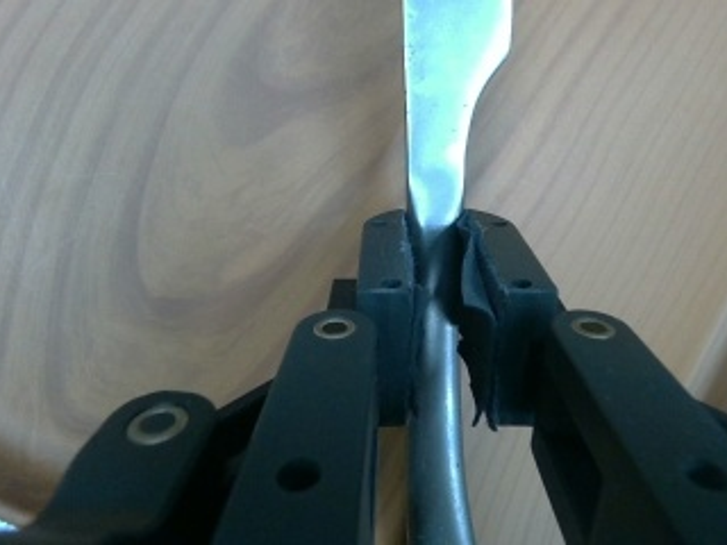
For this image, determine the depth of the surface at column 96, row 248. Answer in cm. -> The camera is separated from the surface at column 96, row 248 by 11.2 centimeters.
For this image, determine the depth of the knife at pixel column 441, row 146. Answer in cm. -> The camera is separated from the knife at pixel column 441, row 146 by 9.7 centimeters.
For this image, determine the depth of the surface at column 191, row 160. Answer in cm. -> The camera is separated from the surface at column 191, row 160 by 11.4 centimeters.
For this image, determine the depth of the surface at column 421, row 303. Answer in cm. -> The camera is separated from the surface at column 421, row 303 by 9.6 centimeters.
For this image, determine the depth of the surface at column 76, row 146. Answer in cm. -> The camera is separated from the surface at column 76, row 146 by 11.1 centimeters.
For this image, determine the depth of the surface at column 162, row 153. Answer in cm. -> The camera is separated from the surface at column 162, row 153 by 11.3 centimeters.
